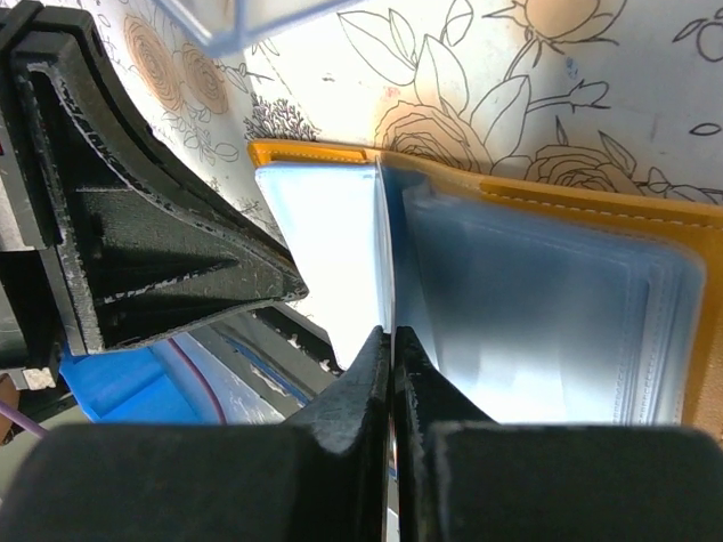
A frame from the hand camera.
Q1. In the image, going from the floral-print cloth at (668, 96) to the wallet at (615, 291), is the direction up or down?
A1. down

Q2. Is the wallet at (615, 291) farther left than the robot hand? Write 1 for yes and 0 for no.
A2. 0

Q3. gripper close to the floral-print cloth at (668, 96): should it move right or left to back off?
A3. left

